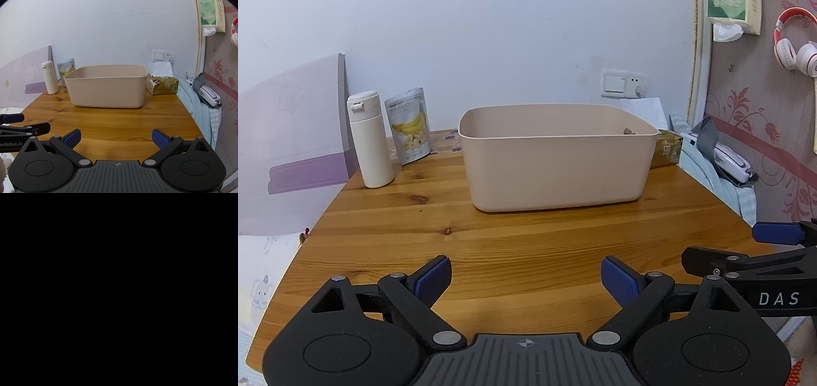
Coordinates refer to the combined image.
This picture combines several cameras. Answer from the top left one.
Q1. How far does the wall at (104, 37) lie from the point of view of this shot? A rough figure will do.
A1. About 66 cm

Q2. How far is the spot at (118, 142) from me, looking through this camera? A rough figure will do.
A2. About 26 cm

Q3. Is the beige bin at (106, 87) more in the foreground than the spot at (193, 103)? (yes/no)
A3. Yes

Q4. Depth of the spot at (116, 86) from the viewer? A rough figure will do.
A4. About 32 cm

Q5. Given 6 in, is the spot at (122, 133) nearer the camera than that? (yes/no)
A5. No

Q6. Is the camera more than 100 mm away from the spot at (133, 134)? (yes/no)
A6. Yes

